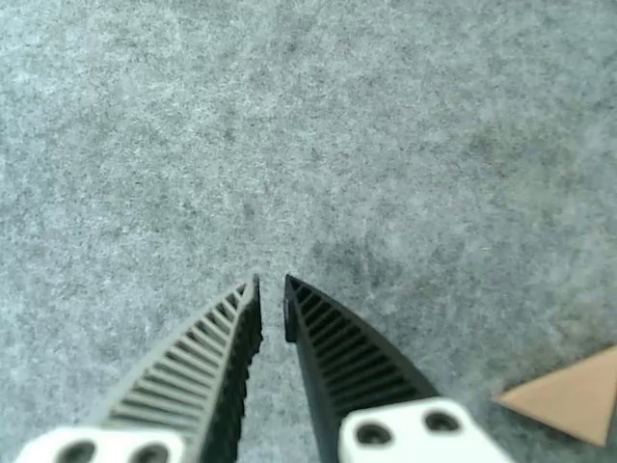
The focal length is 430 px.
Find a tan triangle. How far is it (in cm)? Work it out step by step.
Location: (574, 395)
Edge pixels: (556, 372), (585, 441)
Size in pixels = sqrt((585 - 556)**2 + (441 - 372)**2) = 75 px
Physical size ~ 2.3 cm
Distance = focal length * physical size / size in pixels = 430 * 2.3 / 75 = 13.2 cm
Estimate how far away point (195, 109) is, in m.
0.172
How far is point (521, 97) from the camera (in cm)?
16.4
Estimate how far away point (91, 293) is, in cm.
16.2
